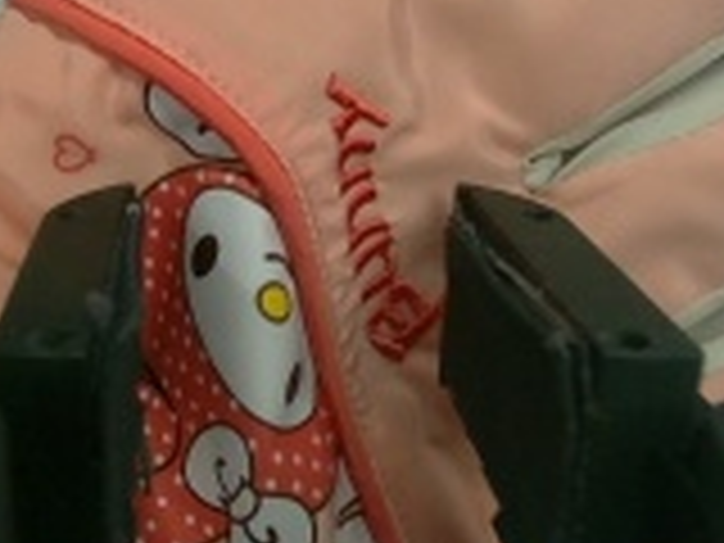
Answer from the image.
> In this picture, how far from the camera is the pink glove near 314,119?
3.8 inches
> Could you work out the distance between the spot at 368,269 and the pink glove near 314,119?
0.6 inches
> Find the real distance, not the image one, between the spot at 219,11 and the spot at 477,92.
1.1 inches
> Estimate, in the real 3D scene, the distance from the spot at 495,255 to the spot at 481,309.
0.2 inches
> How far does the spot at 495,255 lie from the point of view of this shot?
3.7 inches
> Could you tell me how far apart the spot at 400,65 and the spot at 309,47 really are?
0.4 inches
